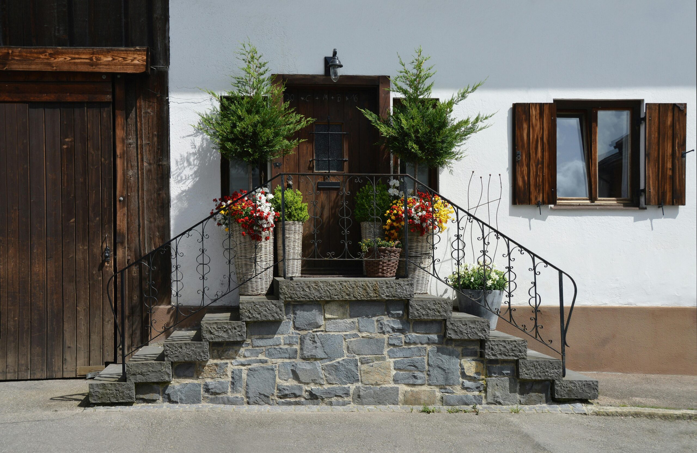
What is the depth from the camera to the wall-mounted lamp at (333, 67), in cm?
539.8
